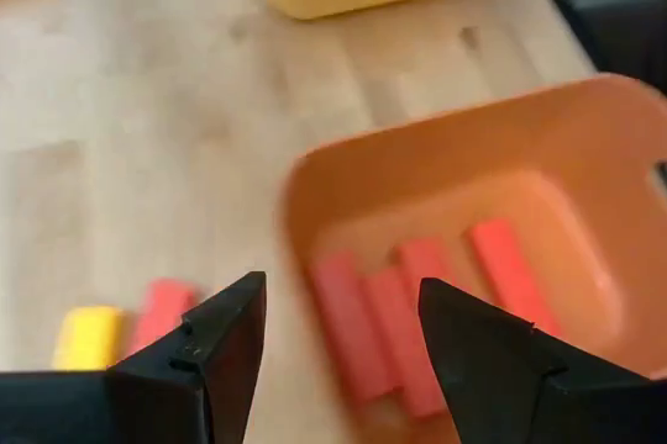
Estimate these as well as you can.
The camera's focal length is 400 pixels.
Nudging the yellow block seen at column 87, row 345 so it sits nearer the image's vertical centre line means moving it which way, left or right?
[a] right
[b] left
a
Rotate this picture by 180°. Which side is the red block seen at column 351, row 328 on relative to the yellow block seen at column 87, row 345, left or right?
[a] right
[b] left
b
